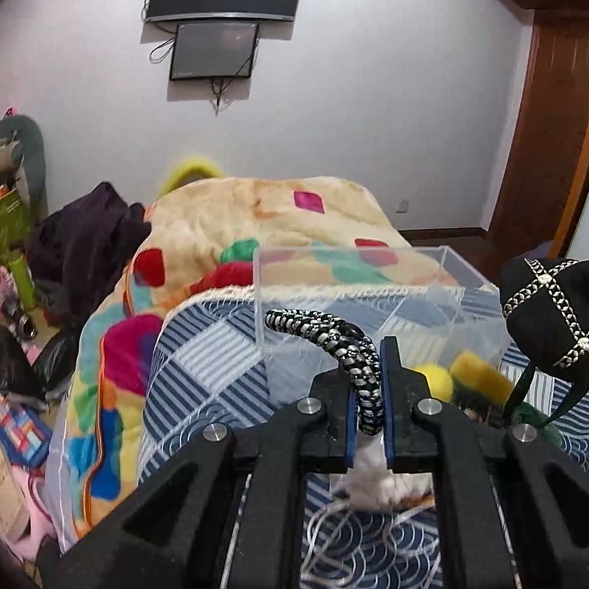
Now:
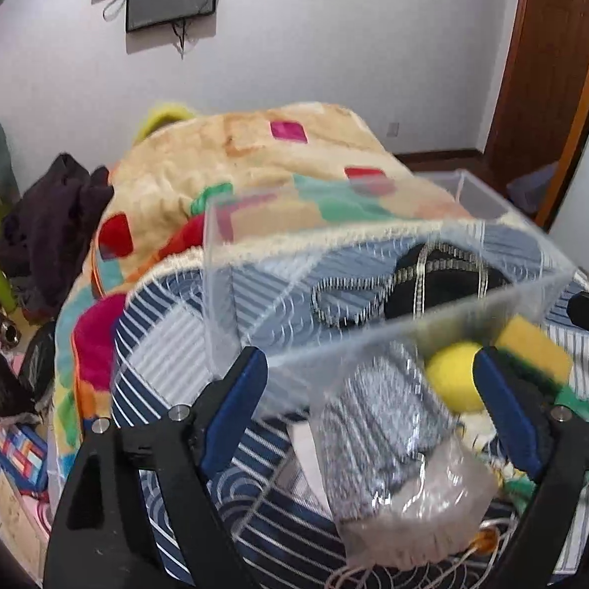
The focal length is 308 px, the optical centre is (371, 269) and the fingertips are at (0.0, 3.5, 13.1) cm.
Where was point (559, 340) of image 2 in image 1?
[516, 377]
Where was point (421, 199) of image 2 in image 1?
[416, 271]
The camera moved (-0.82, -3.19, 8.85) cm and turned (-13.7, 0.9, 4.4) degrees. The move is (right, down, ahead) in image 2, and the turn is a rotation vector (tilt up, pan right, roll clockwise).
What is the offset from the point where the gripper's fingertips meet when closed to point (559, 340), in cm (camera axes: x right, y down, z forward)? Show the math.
In image 1: (516, 377)
Lens distortion: too large to triangulate
Estimated depth ≈ 24.3 cm
Right of the camera ≈ 17.6 cm
Down from the camera ≈ 6.7 cm
Offset = (right, down, depth) - fingertips = (17.6, 6.7, 24.3) - (0.0, 3.5, 13.1) = (17.6, 3.2, 11.2) cm
Would the fingertips close on that exact spot? no
